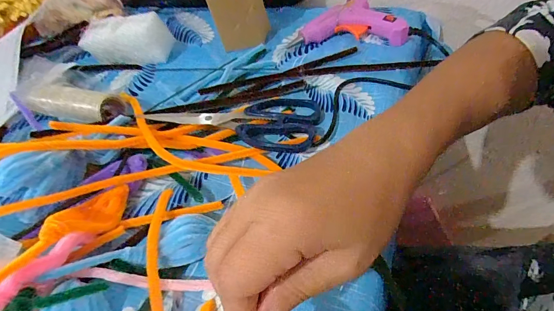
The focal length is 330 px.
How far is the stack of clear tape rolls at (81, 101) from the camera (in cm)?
37.7
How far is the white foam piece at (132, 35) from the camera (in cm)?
44.2
